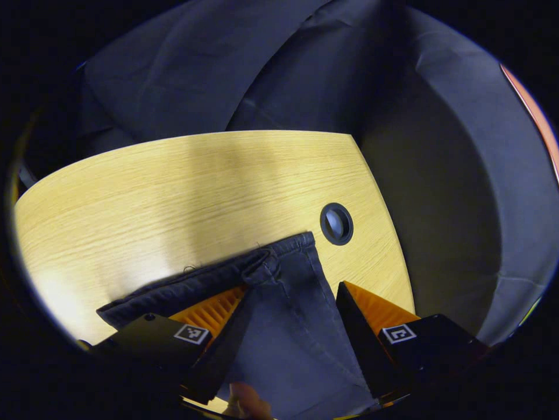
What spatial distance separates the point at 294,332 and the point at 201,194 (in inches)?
6.91

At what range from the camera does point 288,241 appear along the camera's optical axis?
183 millimetres

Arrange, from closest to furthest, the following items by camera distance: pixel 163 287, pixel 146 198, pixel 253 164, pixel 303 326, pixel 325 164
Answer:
pixel 163 287, pixel 146 198, pixel 303 326, pixel 253 164, pixel 325 164

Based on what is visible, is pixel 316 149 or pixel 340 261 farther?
pixel 316 149

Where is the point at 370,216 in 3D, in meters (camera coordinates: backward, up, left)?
(-0.278, -0.012, -0.149)

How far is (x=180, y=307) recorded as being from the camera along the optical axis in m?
0.111

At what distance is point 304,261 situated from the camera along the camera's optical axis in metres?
0.185

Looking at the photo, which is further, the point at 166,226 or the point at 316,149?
the point at 316,149

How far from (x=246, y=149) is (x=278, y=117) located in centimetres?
29.7

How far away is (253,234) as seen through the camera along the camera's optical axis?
174mm

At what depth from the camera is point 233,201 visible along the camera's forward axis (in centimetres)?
17.4

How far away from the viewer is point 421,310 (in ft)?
0.858

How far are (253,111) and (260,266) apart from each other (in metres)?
0.438

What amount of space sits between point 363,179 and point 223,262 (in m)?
0.275

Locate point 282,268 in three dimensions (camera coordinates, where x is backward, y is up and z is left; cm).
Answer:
(-17.0, -6.3, -0.2)

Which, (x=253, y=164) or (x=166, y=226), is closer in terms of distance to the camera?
(x=166, y=226)

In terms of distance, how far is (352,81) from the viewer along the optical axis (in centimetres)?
25.6

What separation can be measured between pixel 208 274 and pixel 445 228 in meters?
0.318

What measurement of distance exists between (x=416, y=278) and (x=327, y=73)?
50.8cm

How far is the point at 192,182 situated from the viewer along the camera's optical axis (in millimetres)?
158

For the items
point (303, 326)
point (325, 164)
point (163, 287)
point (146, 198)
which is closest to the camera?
point (163, 287)

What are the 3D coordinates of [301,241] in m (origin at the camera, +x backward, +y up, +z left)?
(-0.190, -0.037, -0.022)

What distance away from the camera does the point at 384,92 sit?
21.1 centimetres
